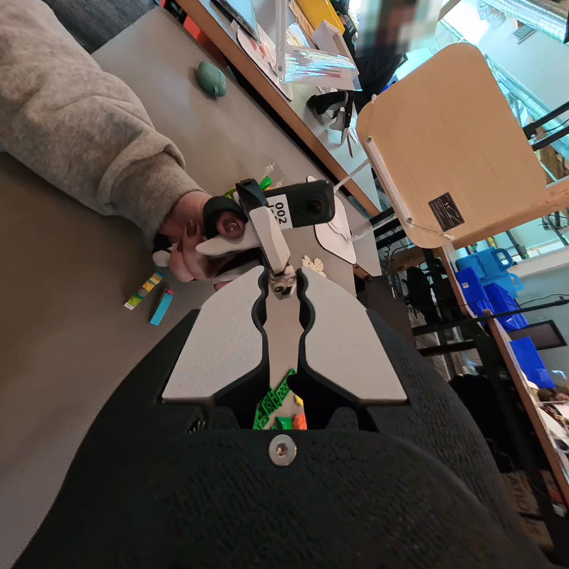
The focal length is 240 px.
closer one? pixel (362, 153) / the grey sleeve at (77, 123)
the grey sleeve at (77, 123)
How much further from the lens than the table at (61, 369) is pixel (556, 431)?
100.3 cm
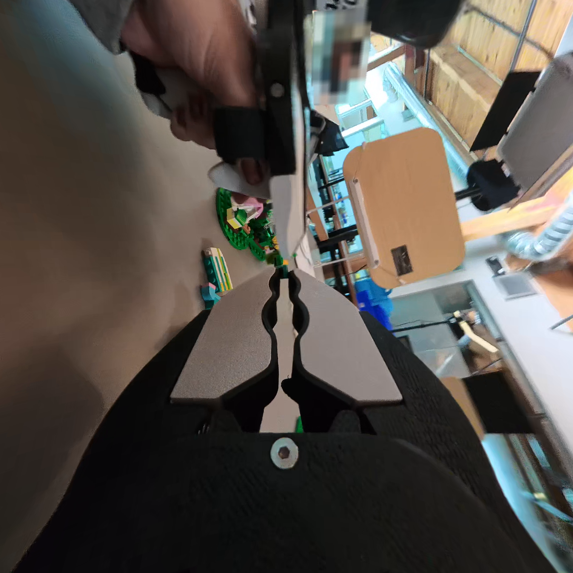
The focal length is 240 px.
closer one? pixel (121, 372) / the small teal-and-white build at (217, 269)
pixel (121, 372)
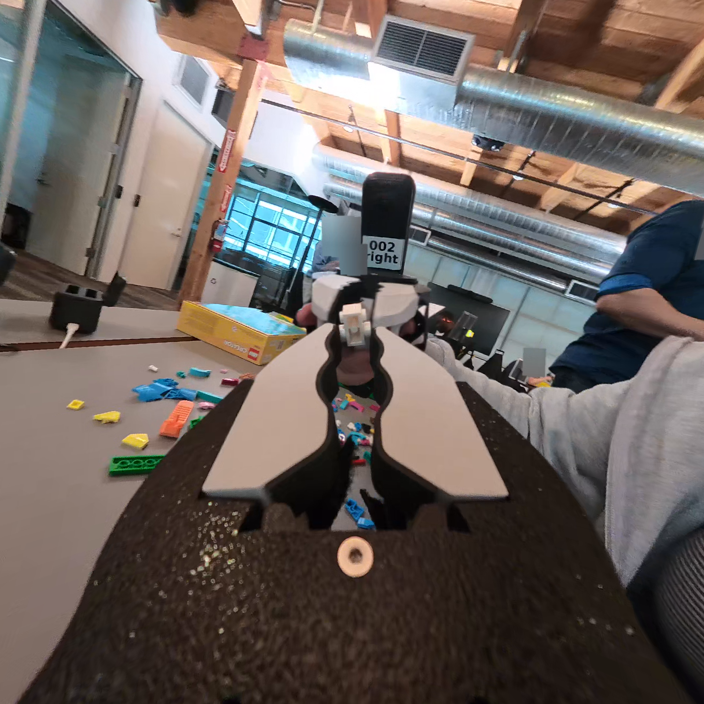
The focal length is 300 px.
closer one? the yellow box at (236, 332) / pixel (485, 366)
the yellow box at (236, 332)
